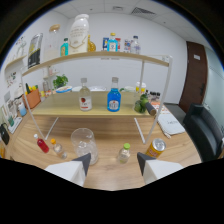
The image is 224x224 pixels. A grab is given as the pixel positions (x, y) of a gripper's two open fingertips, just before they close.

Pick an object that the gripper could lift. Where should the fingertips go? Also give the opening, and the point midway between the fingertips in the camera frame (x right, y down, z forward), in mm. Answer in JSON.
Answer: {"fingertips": [[51, 150], [62, 144]], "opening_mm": 49, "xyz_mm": [-186, 119, 236]}

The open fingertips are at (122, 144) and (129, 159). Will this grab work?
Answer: Yes

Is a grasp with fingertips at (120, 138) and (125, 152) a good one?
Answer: No

